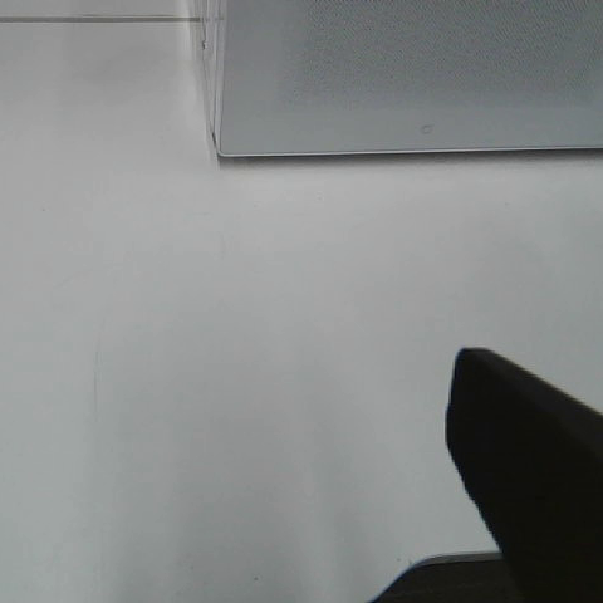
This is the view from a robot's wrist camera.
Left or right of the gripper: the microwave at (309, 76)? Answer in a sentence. I'm going with right.
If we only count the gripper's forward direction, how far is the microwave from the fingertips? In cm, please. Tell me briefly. Roughly 38.8 cm.
